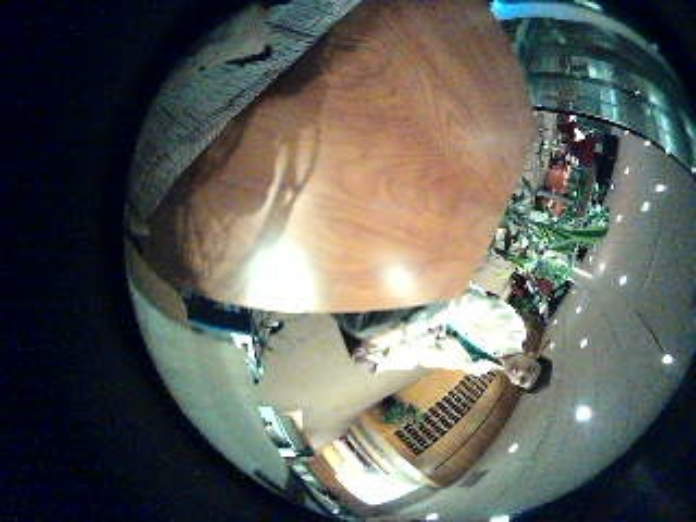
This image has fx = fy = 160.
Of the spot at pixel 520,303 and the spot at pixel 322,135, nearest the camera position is the spot at pixel 322,135.
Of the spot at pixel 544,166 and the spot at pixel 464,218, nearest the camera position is the spot at pixel 464,218.
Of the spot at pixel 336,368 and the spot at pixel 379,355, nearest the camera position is the spot at pixel 379,355.
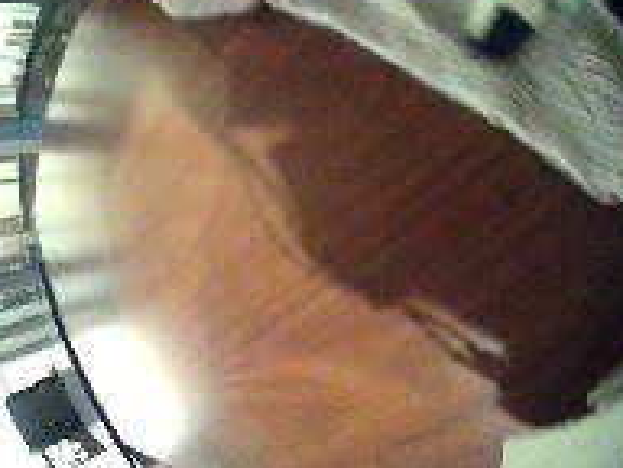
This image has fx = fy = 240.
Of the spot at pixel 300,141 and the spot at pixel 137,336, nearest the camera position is the spot at pixel 300,141.
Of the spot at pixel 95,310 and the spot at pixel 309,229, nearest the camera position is the spot at pixel 309,229.
